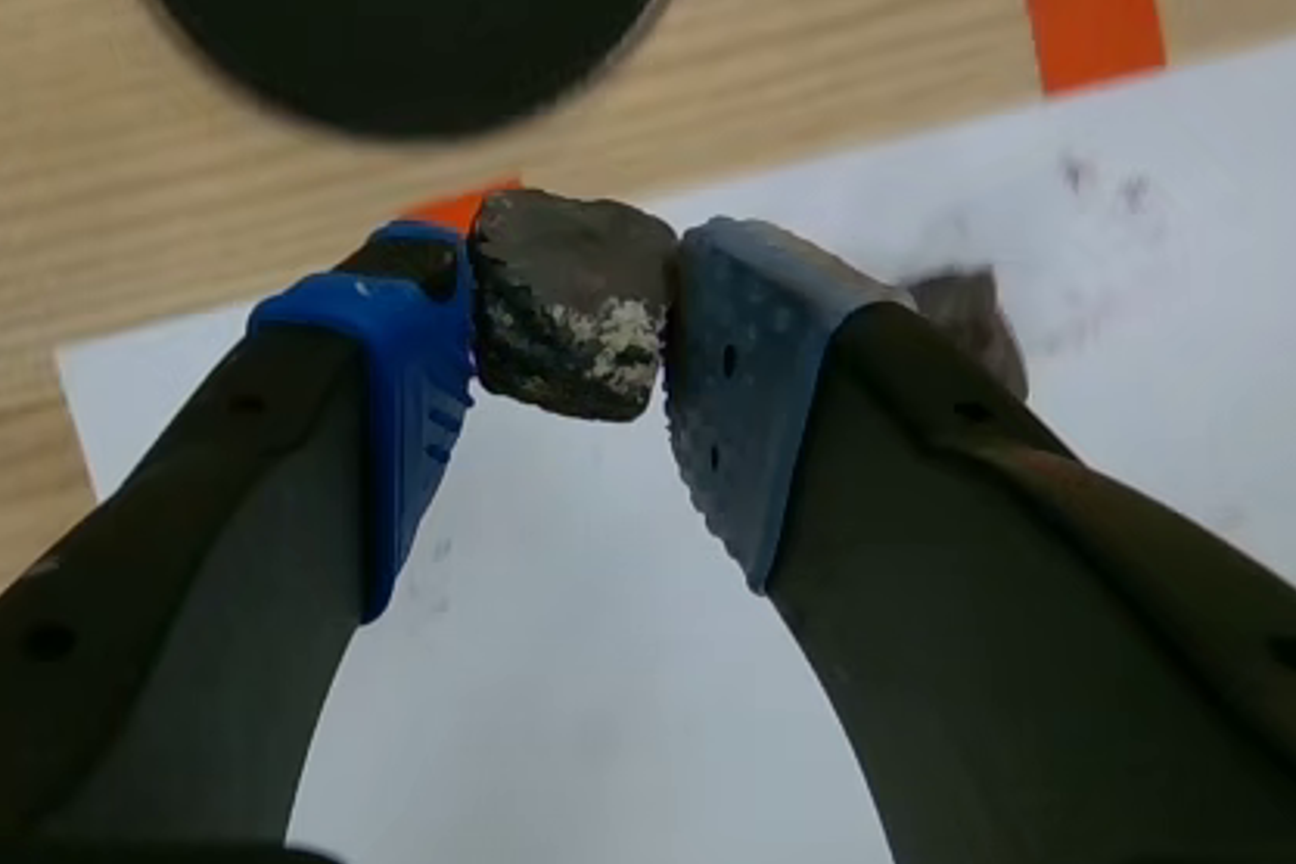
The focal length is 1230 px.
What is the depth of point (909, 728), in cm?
10.4
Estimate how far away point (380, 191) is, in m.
0.190
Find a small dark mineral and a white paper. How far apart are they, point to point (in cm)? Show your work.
Small dark mineral: pixel (573, 306), depth ≈ 13.6 cm
White paper: pixel (707, 762), depth ≈ 20.1 cm
Offset in the image plane ≈ 8.1 cm
Depth offset = 20.1 - 13.6 = 6.5 cm
Total distance = sqrt(offset in the image plane^2 + depth offset^2) = sqrt(8.1^2 + 6.5^2) = 10.4 cm
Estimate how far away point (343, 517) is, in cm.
11.5
